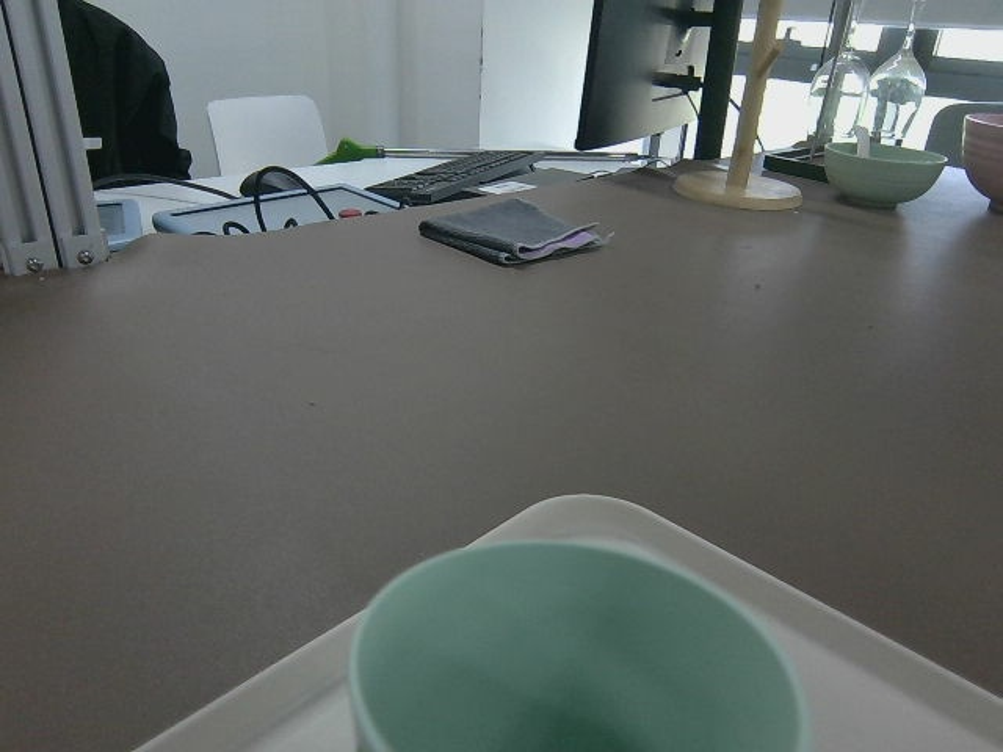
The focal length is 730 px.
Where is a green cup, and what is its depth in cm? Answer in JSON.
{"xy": [527, 646], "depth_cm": 16.6}
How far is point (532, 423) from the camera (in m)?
0.37
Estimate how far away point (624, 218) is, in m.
0.75
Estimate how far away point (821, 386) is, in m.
0.42
